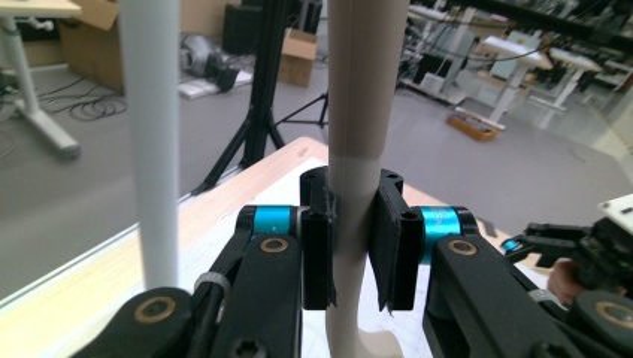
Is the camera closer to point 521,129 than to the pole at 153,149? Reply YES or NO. NO.
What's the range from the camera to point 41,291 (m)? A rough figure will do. 0.35m.
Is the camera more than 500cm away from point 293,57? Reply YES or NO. NO.
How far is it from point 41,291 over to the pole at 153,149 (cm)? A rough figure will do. 34cm.
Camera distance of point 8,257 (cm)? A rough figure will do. 101cm.
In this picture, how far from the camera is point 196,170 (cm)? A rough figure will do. 158cm.
